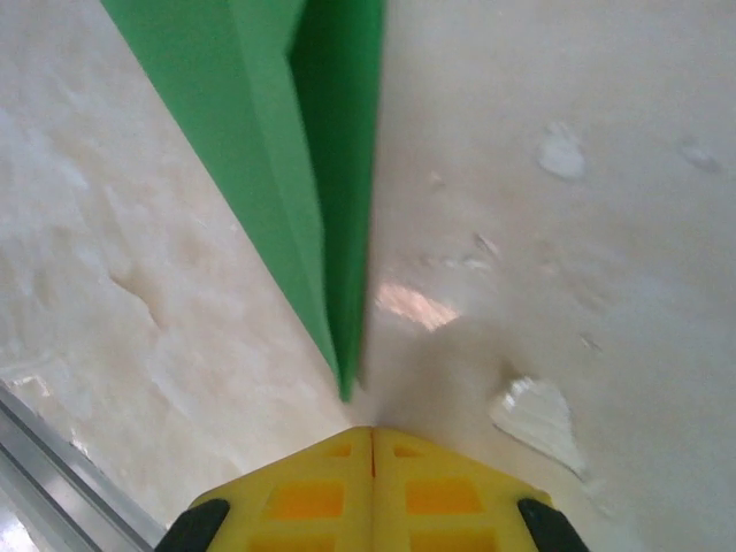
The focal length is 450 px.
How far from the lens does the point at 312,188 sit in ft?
0.286

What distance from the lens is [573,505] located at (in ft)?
0.246

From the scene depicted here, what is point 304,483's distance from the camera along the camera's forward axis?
2.77 inches

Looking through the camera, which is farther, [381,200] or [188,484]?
[188,484]

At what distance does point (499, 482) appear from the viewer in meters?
0.068

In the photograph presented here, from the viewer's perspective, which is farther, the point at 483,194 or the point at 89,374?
the point at 89,374

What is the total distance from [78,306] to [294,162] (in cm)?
11.0

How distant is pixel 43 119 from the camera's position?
138 mm

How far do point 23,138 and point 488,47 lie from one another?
0.508 feet

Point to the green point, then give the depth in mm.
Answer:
(328, 230), 87 mm

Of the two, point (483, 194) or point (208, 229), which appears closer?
point (483, 194)

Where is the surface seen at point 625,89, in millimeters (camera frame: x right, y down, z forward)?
(34, -25, 59)

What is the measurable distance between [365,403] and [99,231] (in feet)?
0.323

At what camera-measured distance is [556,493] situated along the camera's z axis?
7.6 centimetres

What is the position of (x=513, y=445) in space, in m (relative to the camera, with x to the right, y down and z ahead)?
(0.025, 0.029, 0.078)

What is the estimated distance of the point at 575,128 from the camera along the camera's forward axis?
0.063 meters

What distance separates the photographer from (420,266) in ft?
0.264

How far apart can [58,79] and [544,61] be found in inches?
5.32
